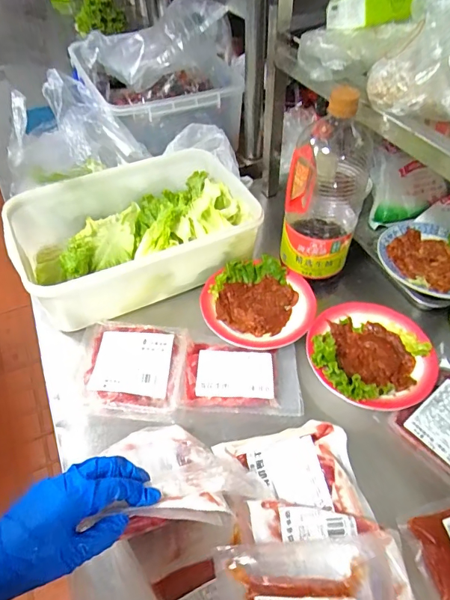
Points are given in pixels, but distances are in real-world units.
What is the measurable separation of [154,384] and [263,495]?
197 millimetres

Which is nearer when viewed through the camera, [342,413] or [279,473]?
[279,473]

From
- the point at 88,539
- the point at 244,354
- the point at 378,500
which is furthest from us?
the point at 244,354

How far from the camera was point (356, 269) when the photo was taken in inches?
27.06

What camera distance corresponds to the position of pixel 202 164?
73.1 centimetres

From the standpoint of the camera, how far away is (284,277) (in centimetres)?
64.9

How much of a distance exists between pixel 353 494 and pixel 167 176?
0.564m

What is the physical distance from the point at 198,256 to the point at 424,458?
387 millimetres

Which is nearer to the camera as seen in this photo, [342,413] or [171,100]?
[342,413]

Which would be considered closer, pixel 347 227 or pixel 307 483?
pixel 307 483

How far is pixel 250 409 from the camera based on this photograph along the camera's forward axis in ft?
1.736

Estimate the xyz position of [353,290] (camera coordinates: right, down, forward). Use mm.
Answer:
(211, -15, 689)

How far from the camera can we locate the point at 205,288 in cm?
63.4

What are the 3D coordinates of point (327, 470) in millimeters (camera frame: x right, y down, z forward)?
(115, 192, 474)

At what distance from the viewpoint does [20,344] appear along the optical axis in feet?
4.972

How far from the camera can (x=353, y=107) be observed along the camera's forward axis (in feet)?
1.630

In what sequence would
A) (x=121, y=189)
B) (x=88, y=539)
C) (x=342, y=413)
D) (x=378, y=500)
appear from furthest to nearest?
(x=121, y=189)
(x=342, y=413)
(x=378, y=500)
(x=88, y=539)

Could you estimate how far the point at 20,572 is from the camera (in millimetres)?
306

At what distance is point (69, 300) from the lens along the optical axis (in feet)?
1.792

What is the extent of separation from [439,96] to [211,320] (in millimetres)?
384

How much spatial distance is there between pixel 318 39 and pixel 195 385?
1.549 feet

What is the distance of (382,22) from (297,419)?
0.535 meters

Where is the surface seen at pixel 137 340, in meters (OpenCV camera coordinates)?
(-0.122, 0.057, 0.587)
